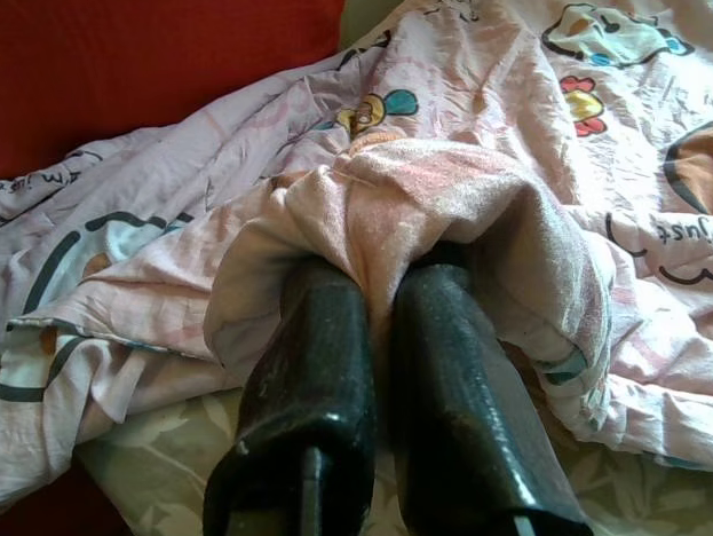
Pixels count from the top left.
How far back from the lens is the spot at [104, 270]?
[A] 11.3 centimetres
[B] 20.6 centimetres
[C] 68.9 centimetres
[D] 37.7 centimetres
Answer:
[D]
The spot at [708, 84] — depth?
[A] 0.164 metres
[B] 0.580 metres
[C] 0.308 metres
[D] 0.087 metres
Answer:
[B]
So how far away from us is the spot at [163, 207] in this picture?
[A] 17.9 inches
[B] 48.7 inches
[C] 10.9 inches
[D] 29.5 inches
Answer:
[A]
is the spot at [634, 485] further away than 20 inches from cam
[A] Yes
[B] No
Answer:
[B]
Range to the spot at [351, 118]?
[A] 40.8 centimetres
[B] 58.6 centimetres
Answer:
[B]
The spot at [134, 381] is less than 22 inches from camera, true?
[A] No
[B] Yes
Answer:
[B]
